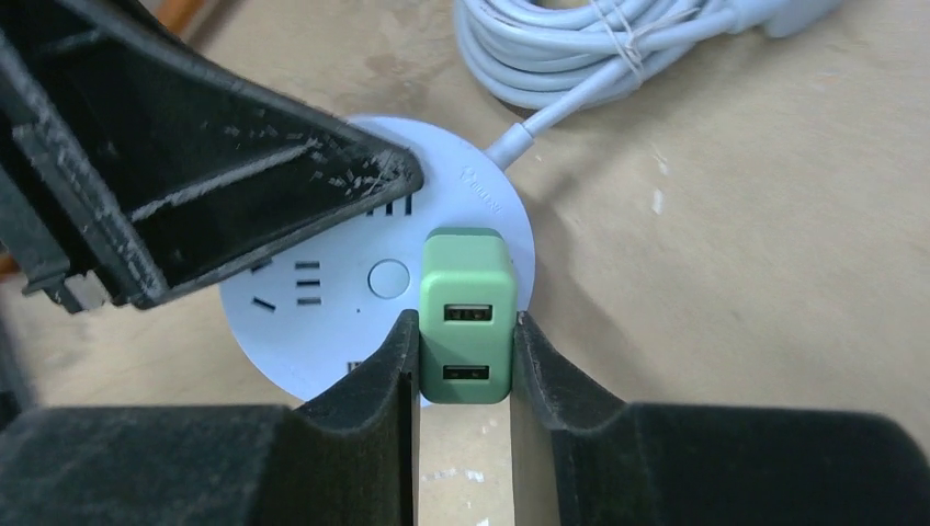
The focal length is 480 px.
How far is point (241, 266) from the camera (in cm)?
13.2
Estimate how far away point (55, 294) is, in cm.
11.1
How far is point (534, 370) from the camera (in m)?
0.095
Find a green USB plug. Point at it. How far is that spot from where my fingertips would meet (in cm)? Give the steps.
Where the fingertips would meet: at (468, 319), depth ≈ 15.0 cm
Green USB plug: at (467, 312), depth ≈ 12.2 cm
Ahead = object depth − fingertip depth = 12.2 − 15.0 = -2.8 cm
Right of the fingertips ≈ 0.0 cm
Down from the fingertips ≈ -0.4 cm
Straight-line distance = √(ahead² + right² + down²) = √((-2.8)² + 0.0² + (-0.4)²) = 2.8 cm
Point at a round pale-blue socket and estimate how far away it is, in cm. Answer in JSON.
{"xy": [317, 319], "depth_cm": 15.7}
